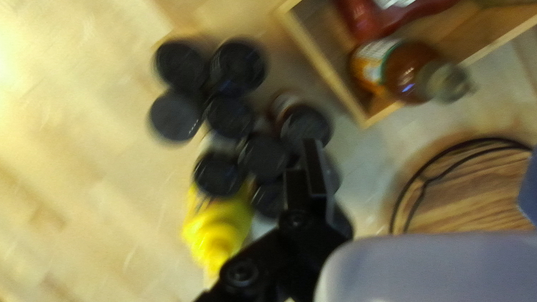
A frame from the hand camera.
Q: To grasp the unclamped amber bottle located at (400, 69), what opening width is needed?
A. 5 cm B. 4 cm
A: A
